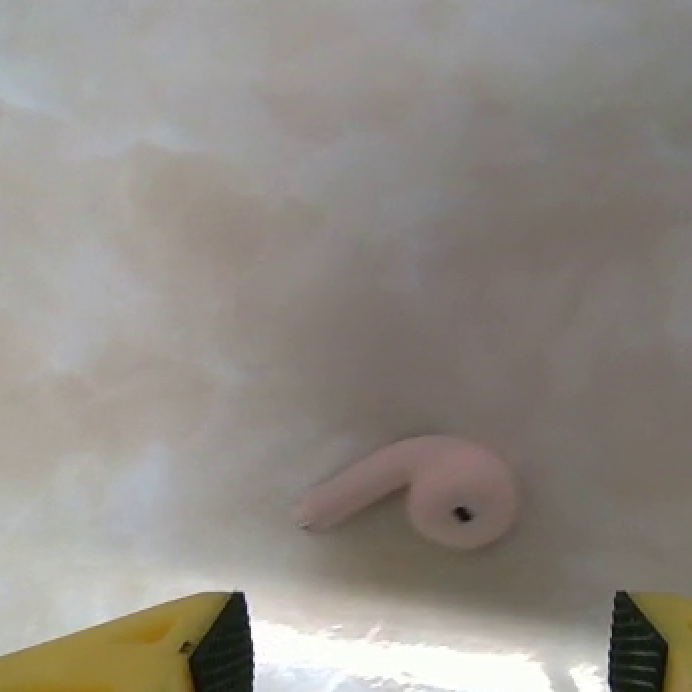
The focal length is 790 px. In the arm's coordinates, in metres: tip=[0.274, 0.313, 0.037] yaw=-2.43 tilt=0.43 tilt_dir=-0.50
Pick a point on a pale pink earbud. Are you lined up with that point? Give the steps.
Pale pink earbud: pixel (418, 490)
Where the gripper would land: (459, 555)
Error right in the image ≈ -0.006 m
Error up in the image ≈ 0.011 m
Image right, in the arm's axes = (cos(yaw), sin(yaw)) = (cos(-2.43), sin(-2.43)) = (-0.757, -0.653)
Image up, in the arm's axes = (-sin(yaw), cos(yaw)) = (0.653, -0.757)
Move = error right × image right + error up × image up = -0.006 × (-0.757, -0.653) + 0.011 × (0.653, -0.757) = (0.012, -0.004) m
Goal = tip + move = (0.274, 0.313) + (0.012, -0.004) = (0.286, 0.309) m
Distance to move = √(0.012² + (-0.004)²) = 0.013 m
Lined up (within 0.02 m)? 0.013 < 0.02, so yes
